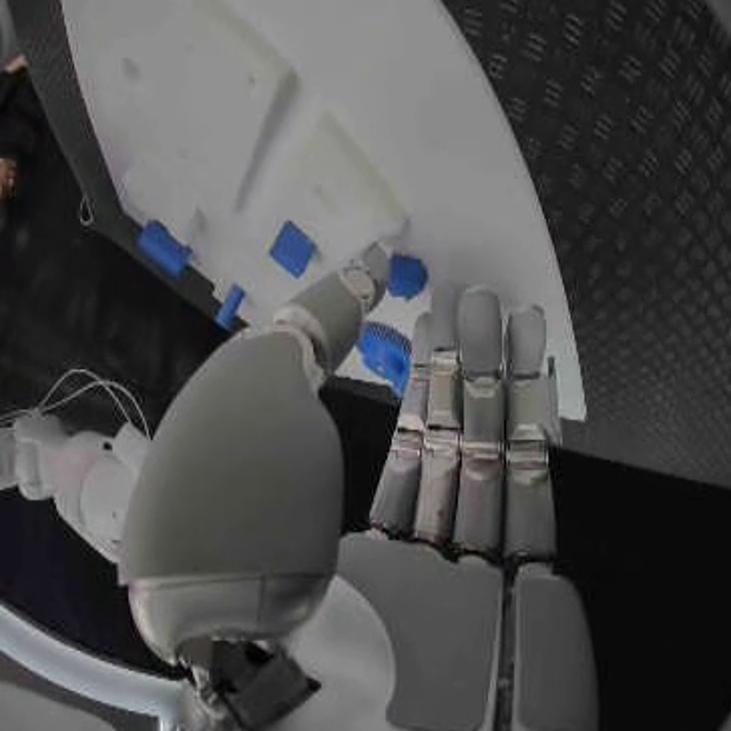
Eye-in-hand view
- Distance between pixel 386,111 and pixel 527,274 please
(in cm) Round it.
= 8
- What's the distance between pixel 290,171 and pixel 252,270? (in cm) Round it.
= 14
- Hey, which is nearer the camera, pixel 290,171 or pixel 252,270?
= pixel 290,171
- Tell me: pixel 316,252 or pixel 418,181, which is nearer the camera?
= pixel 418,181
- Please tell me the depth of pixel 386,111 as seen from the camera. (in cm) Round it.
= 8
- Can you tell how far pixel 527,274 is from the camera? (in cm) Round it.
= 10
